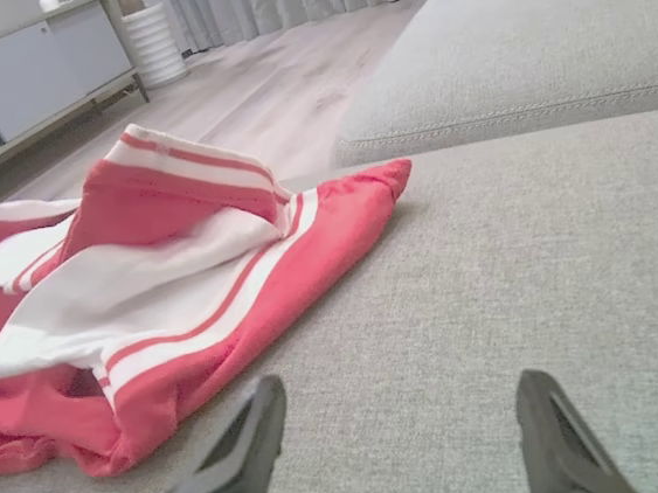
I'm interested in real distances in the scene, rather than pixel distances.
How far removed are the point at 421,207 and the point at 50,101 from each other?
2.613 meters

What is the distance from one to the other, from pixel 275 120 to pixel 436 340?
1.971 meters

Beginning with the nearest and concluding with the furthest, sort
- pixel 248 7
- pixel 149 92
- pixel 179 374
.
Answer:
pixel 179 374
pixel 149 92
pixel 248 7

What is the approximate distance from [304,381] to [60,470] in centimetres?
9.5

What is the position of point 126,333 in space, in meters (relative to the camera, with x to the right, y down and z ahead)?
(-0.076, 0.033, 0.224)

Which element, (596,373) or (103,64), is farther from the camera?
(103,64)

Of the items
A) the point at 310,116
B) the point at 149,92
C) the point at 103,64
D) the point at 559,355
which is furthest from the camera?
the point at 149,92

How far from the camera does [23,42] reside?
2.499 m

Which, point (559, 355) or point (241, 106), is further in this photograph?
point (241, 106)

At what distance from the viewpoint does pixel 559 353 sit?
0.177 metres

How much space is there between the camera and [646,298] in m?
0.185

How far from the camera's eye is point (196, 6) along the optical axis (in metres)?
3.939

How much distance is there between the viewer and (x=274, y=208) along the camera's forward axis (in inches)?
10.88

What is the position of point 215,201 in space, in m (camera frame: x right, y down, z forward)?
(-0.047, -0.018, 0.258)

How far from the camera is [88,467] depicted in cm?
19.7

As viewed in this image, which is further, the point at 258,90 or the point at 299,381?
the point at 258,90

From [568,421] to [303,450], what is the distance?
0.110 meters

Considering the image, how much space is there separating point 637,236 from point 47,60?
277.7 centimetres

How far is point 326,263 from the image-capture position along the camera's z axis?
0.807 ft

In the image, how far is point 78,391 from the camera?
8.57 inches

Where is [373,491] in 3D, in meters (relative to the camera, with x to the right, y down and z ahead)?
(0.012, 0.070, 0.156)

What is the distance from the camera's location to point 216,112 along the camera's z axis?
246.3cm

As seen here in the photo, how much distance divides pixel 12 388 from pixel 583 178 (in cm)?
26.8
